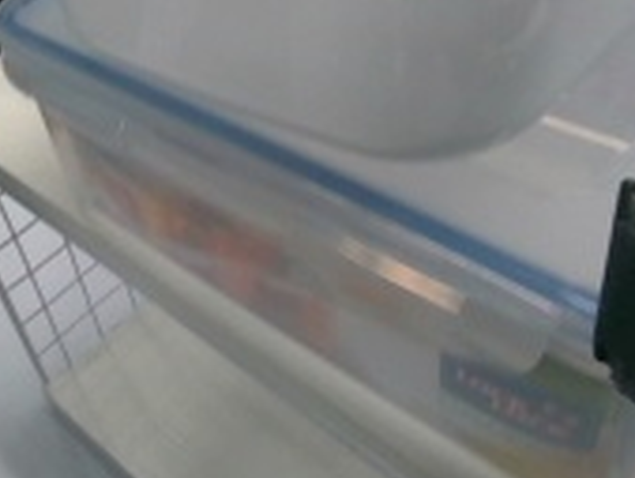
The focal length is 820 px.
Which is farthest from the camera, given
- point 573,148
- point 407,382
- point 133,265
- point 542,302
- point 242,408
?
point 242,408

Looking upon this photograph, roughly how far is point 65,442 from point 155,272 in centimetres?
23.8

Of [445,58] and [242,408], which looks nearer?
[445,58]

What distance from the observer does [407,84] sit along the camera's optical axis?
0.14m

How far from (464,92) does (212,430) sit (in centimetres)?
30.7

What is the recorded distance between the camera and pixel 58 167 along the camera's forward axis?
0.891ft

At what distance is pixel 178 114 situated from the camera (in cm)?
17.3

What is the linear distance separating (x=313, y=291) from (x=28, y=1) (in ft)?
0.38

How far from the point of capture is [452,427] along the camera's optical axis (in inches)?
7.00

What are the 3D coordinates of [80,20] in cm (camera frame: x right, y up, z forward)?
(-5.7, 5.2, 18.7)

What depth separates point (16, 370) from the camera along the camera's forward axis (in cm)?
46.5

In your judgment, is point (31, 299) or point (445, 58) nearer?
point (445, 58)

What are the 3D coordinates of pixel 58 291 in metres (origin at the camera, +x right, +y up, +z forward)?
(-0.165, -0.034, 0.506)

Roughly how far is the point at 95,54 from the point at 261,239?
0.204 ft

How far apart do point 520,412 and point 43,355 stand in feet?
1.22

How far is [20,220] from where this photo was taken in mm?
559

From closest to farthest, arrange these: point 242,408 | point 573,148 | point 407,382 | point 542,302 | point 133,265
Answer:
point 542,302 → point 573,148 → point 407,382 → point 133,265 → point 242,408

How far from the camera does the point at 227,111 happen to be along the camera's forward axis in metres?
0.17

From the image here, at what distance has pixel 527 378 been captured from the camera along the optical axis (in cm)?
15.2

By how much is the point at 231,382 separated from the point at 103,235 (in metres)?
0.20

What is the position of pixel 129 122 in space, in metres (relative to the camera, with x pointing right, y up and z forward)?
(-0.043, 0.027, 0.183)

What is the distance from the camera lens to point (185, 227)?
0.679 feet
